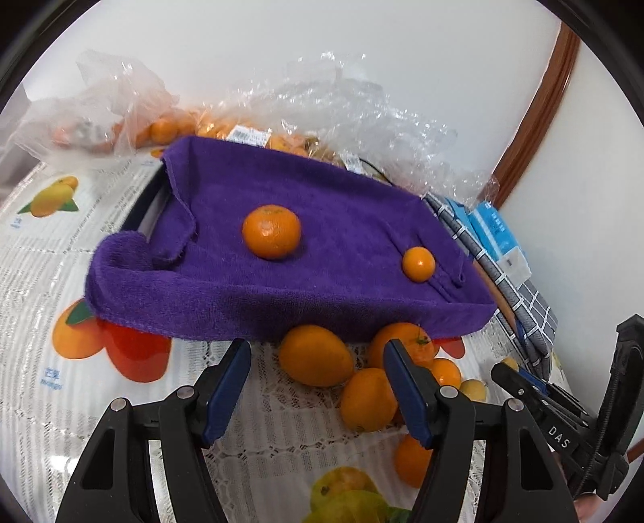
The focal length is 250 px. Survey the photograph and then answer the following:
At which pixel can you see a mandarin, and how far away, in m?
(272, 231), 0.161 m

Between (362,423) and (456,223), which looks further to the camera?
(456,223)

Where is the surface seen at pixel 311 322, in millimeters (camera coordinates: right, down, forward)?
(-4, 23, 132)

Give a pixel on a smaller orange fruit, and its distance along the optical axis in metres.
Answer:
(419, 264), 0.220 metres

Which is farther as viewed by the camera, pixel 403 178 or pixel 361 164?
pixel 403 178

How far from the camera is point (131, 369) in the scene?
0.304 ft

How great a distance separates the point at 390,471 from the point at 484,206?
47.2 cm

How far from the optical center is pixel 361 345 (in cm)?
16.3

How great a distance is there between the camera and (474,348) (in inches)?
8.32

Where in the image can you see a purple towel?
[226,282]

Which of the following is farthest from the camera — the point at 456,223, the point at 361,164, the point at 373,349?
the point at 361,164

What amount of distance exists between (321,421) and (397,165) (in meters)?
0.432

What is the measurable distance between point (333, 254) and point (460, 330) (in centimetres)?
13.9

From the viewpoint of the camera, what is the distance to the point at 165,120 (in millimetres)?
234

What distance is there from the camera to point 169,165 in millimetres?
161

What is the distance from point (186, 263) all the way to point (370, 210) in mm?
227

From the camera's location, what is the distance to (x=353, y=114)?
0.351 m

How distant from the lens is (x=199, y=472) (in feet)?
0.135

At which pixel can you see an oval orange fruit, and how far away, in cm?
[316,356], 11.6 cm

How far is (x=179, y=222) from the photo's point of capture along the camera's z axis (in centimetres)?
15.7

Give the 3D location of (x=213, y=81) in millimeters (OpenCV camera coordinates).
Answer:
(-169, -316, 276)
